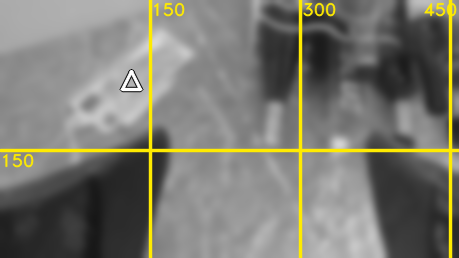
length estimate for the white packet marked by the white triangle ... 18.6 cm.
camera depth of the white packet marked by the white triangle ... 51.2 cm.
